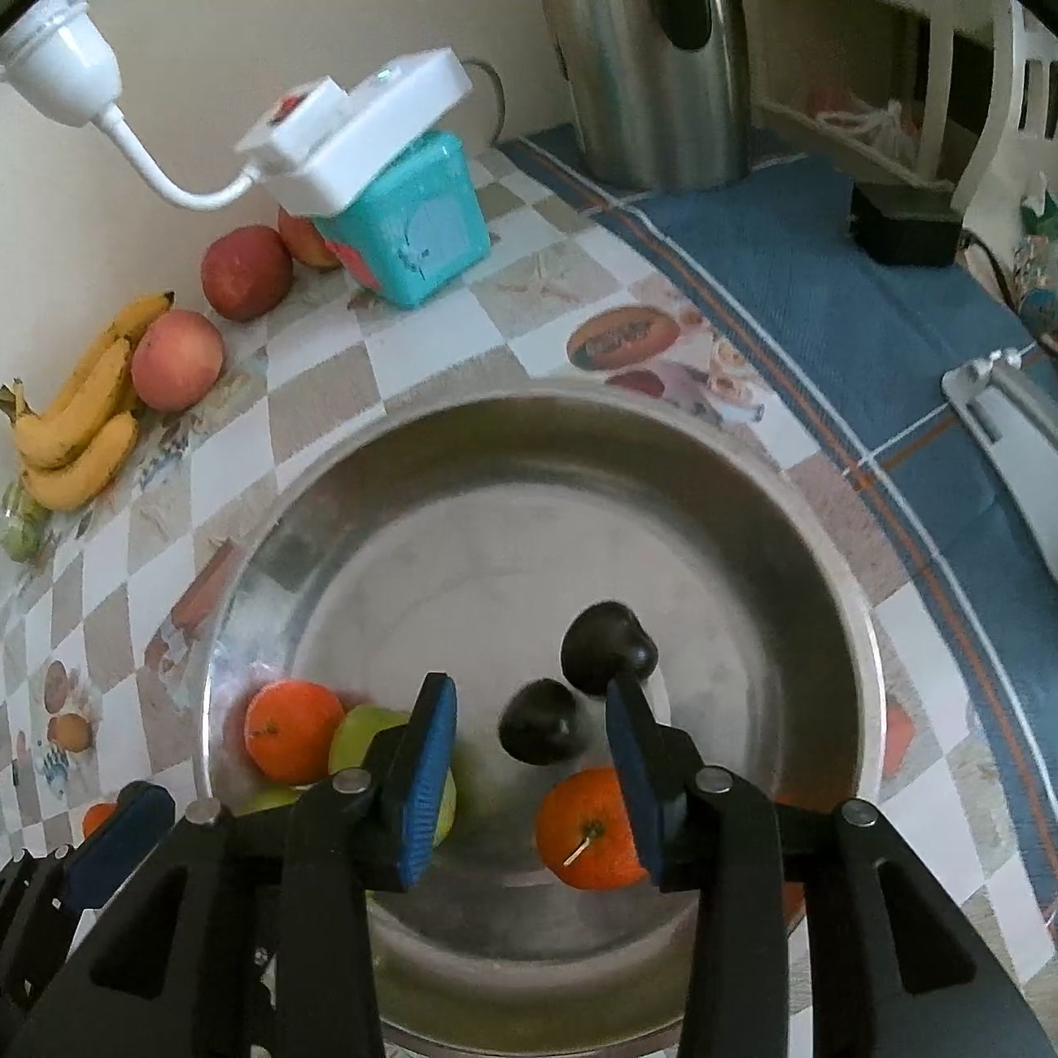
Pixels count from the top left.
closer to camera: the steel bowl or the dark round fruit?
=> dark round fruit
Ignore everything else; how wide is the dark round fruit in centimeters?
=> 2.5
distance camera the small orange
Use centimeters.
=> 11.7
